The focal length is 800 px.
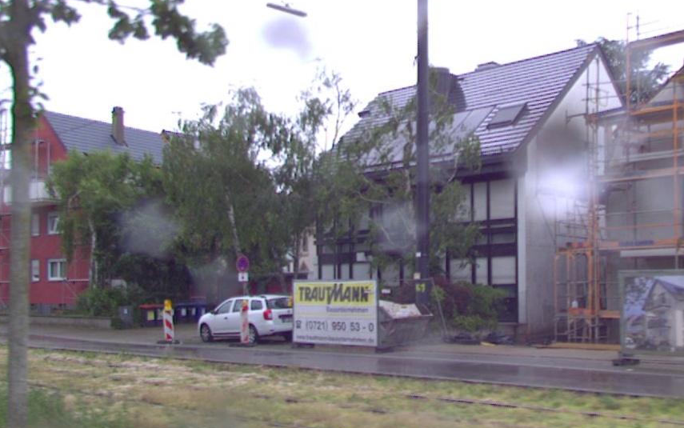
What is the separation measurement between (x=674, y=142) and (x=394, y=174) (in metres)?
9.70

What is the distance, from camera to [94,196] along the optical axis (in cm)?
4125

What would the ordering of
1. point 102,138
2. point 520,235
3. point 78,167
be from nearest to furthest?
point 520,235 → point 78,167 → point 102,138

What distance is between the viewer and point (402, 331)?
75.0 ft

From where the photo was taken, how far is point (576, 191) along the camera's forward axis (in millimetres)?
25491

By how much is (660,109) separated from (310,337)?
1219 centimetres

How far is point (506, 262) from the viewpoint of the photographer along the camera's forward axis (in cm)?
2875

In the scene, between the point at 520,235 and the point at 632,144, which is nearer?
the point at 632,144

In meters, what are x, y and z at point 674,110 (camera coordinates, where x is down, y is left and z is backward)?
(-2.85, -9.37, -21.84)

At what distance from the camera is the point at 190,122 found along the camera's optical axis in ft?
105

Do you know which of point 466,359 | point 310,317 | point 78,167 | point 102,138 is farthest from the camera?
point 102,138

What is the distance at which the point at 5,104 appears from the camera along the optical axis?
17.1 ft

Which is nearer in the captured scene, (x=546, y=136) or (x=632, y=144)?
(x=632, y=144)

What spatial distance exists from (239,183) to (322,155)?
3.33 meters

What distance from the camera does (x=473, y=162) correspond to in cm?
2669

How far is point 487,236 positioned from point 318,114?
8.14 meters

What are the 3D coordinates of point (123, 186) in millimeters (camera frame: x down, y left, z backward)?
(-1339, 11687, -45016)

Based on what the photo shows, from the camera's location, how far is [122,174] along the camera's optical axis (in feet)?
141

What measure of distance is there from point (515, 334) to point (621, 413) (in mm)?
17807

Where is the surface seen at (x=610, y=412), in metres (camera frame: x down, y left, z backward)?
(2.44, -3.42, -9.72)

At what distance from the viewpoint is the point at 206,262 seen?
4232cm

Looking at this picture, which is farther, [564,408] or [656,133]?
[656,133]

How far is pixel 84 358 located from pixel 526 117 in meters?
17.8
